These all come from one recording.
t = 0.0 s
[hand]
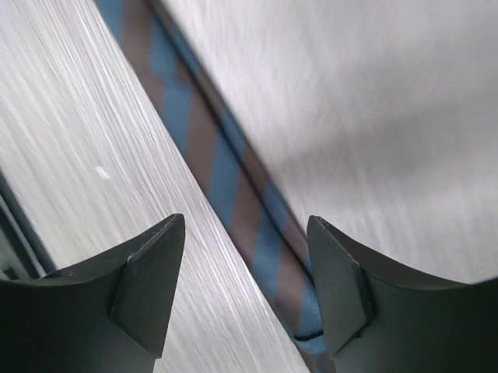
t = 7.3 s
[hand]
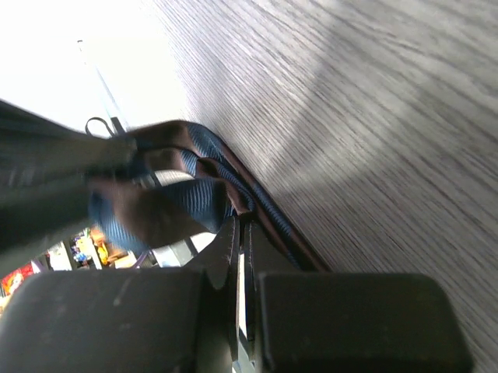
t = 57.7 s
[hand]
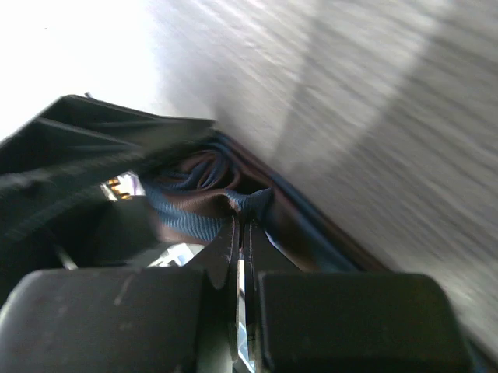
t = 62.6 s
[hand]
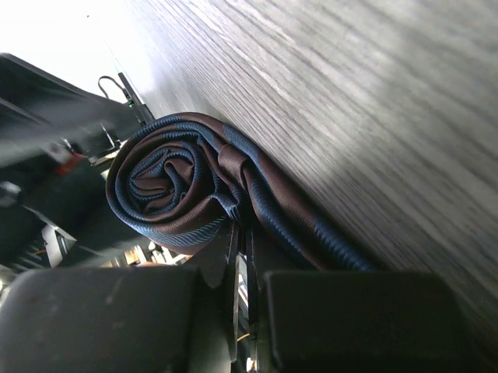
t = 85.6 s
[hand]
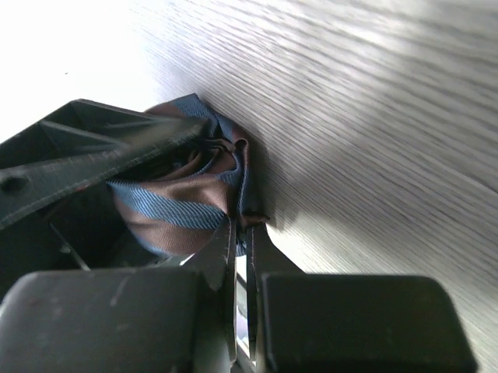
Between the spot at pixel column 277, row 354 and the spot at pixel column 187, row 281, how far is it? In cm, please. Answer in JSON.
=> {"value_cm": 1.3}
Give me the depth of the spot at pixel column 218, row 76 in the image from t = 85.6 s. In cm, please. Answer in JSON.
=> {"value_cm": 12.9}
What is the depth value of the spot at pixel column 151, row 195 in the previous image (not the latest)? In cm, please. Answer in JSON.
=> {"value_cm": 13.9}
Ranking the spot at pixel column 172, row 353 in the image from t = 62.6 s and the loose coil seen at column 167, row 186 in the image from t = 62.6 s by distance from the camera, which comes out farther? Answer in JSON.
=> {"value": "loose coil seen at column 167, row 186 in the image from t = 62.6 s"}
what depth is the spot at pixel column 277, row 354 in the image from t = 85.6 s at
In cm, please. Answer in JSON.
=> {"value_cm": 3.0}
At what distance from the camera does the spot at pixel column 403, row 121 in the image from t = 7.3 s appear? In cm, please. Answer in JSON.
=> {"value_cm": 6.6}
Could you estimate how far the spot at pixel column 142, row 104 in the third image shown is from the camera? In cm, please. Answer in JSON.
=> {"value_cm": 27.2}
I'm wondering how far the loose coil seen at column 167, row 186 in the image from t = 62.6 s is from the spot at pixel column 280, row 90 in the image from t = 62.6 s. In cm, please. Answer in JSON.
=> {"value_cm": 8.4}
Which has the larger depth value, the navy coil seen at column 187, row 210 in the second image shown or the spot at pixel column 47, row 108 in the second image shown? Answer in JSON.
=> {"value": "spot at pixel column 47, row 108 in the second image shown"}
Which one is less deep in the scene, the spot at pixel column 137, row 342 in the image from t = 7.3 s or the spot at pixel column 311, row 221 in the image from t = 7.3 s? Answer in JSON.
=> {"value": "spot at pixel column 137, row 342 in the image from t = 7.3 s"}
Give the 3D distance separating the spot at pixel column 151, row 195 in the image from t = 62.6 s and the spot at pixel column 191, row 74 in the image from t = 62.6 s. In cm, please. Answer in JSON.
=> {"value_cm": 5.8}
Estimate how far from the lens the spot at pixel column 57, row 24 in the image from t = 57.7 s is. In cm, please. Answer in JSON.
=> {"value_cm": 46.8}
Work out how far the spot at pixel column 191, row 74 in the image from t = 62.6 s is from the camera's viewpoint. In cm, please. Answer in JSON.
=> {"value_cm": 13.9}
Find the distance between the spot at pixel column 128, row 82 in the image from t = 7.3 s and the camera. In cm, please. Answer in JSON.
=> {"value_cm": 31.2}
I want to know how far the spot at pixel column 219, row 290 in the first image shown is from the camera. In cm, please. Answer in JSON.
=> {"value_cm": 25.7}
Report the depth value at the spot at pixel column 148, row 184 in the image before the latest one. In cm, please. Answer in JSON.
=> {"value_cm": 14.1}
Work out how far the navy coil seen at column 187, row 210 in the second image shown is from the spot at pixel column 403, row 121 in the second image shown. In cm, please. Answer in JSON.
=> {"value_cm": 10.5}
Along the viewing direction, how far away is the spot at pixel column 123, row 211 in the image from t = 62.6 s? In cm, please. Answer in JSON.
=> {"value_cm": 13.6}
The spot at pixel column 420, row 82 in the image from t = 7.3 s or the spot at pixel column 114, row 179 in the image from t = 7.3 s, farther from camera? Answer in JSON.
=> {"value": "spot at pixel column 114, row 179 in the image from t = 7.3 s"}
